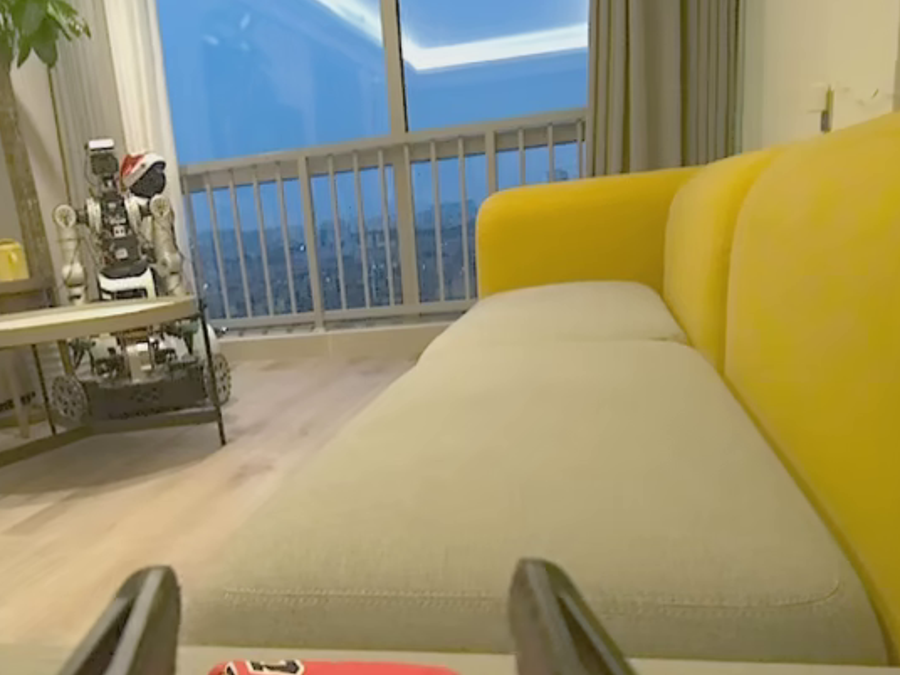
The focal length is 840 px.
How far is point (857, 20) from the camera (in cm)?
159.2
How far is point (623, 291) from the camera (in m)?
2.213
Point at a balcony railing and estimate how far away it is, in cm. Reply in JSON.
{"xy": [326, 225], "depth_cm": 366.9}
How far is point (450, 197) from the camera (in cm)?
346.6
